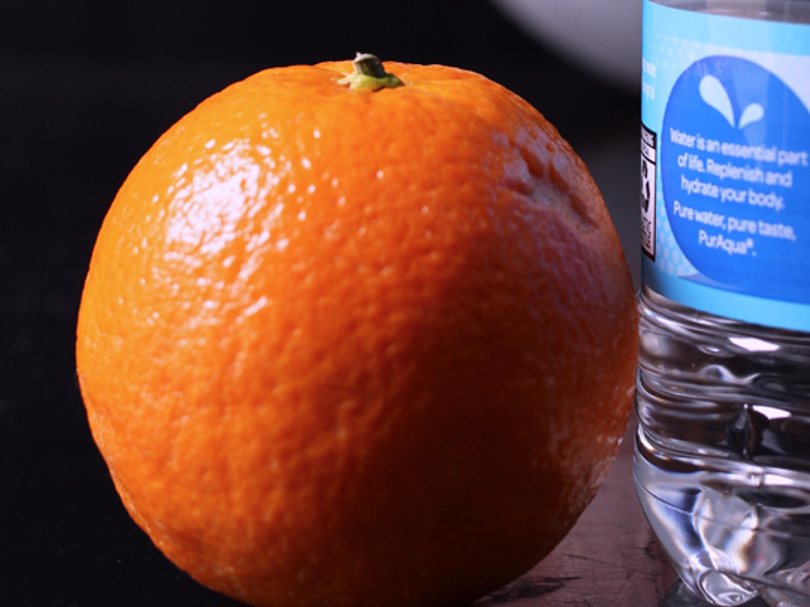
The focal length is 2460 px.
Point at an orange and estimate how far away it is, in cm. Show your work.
Location: (359, 340)
Edge pixels: (251, 603), (464, 71)
Size in pixels = √((464 − 251)² + (603 − 71)²) = 573 px
Actual size ≈ 6.9 cm
Depth = focal length × actual size / size in pixels = 2460 × 6.9 / 573 = 29.6 cm
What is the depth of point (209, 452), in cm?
29.3
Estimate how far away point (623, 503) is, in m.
0.359
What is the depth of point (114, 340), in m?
0.304
